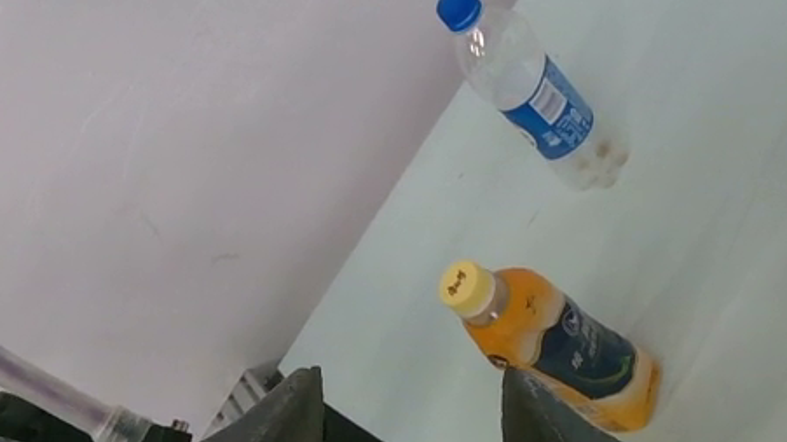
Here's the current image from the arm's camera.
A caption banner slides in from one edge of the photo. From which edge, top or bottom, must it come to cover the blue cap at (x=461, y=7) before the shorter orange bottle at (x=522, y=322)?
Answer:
Top
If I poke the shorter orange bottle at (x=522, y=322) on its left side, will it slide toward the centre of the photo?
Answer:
No
